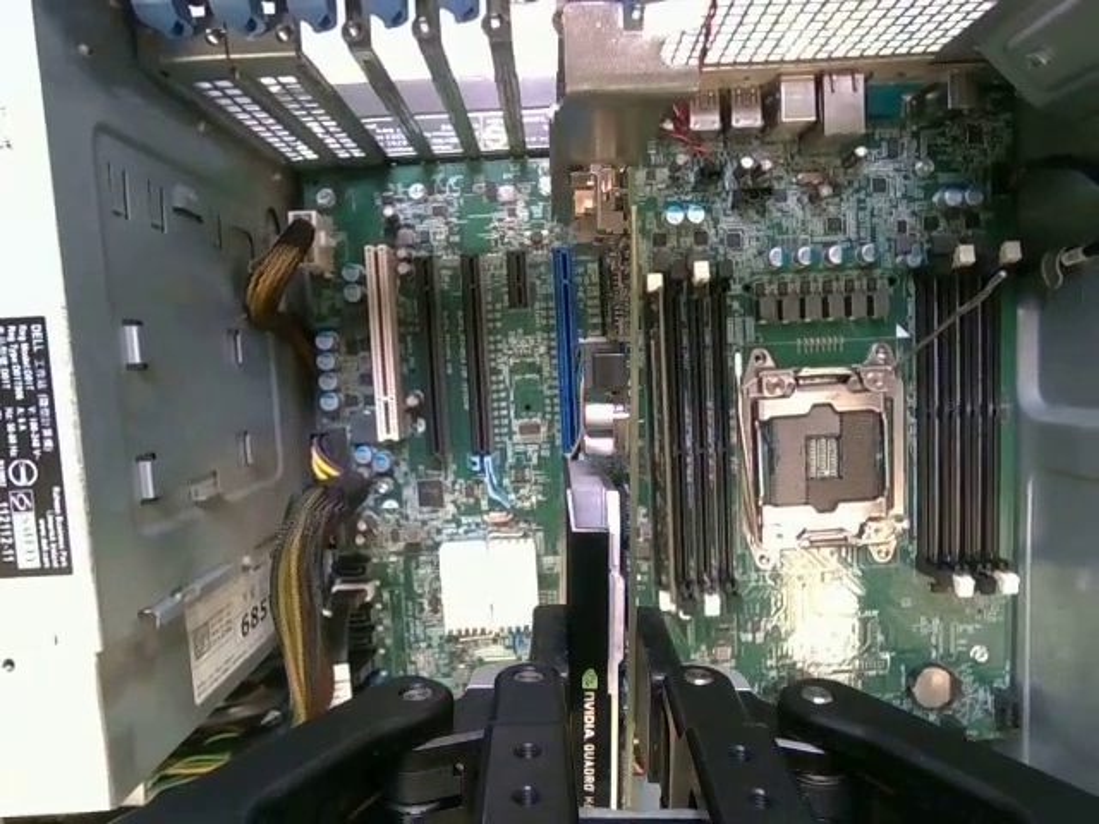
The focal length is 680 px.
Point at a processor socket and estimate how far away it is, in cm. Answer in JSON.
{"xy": [821, 428], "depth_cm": 31.0}
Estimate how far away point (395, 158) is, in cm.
29.9
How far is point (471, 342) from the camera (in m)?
0.305
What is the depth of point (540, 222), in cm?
30.4
